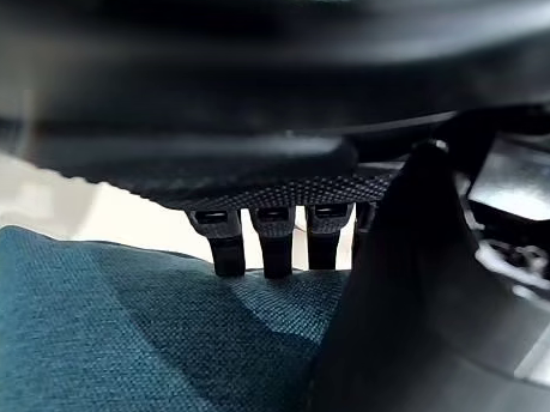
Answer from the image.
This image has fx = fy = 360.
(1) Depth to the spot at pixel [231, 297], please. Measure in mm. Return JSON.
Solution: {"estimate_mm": 105}
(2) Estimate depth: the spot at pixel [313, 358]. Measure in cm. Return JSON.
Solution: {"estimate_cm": 8.6}
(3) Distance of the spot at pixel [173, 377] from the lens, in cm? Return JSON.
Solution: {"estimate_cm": 8.6}
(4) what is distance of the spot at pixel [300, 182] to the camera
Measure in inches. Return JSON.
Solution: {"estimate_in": 3.0}
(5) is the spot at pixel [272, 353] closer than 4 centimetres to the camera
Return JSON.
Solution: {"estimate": false}
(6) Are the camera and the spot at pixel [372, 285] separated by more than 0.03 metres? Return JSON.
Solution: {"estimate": true}
